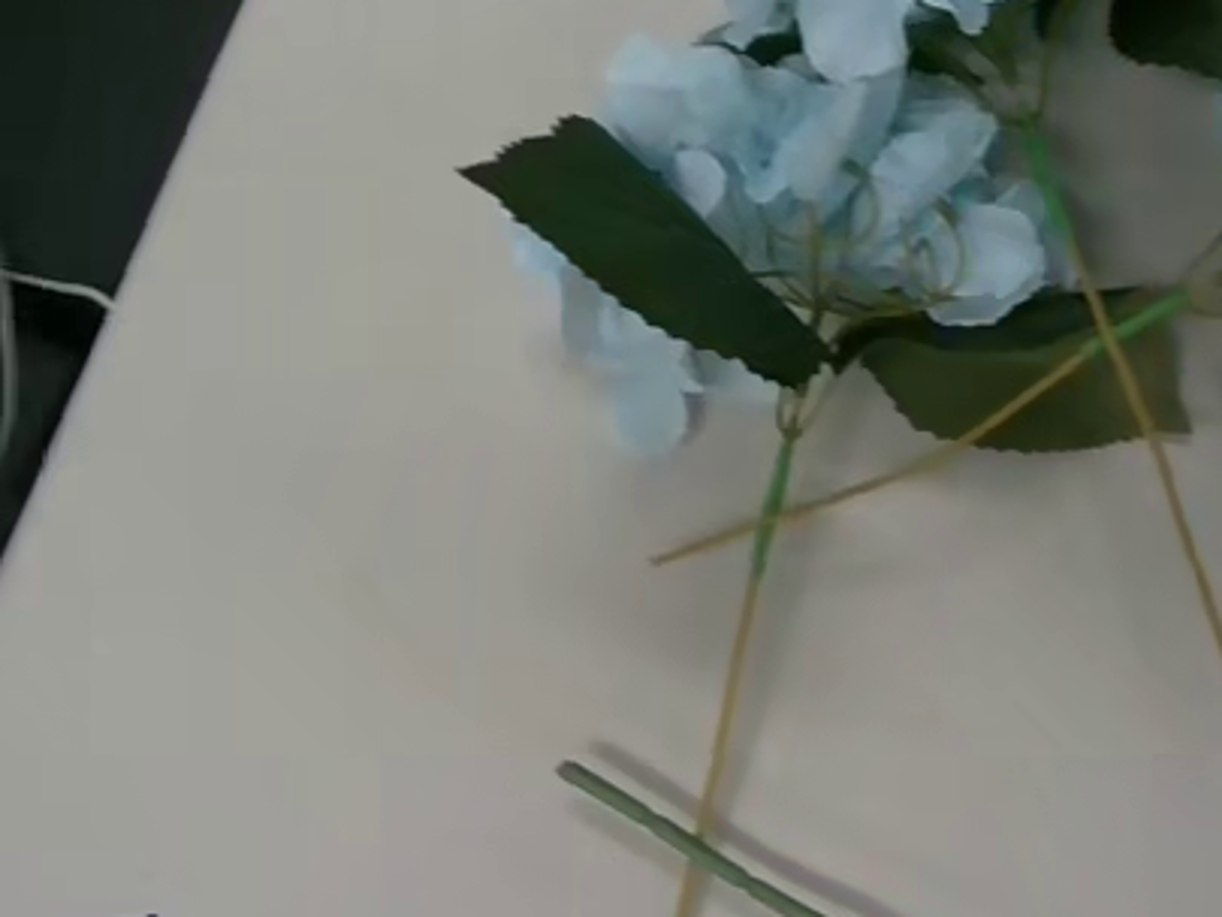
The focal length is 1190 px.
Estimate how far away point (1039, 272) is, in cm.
33.1
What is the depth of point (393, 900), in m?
0.371
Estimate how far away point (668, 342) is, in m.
0.399
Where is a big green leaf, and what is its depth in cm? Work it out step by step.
Location: (611, 218)
Edges: (521, 141), (806, 379)
Span in the image = √((806 − 521)² + (379 − 141)²) = 371 px
True span ≈ 9.3 cm
Distance from the camera = focal length × true span / span in the image = 1190 × 9.3 / 371 = 29.8 cm
